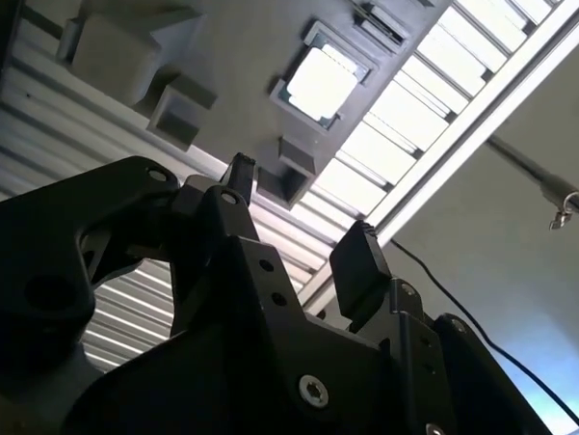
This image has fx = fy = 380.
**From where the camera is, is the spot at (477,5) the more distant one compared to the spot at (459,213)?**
Nope.

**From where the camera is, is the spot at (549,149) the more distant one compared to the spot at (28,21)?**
Yep.

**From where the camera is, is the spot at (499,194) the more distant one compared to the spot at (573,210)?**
Yep.

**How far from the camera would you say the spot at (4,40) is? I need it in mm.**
269 millimeters.

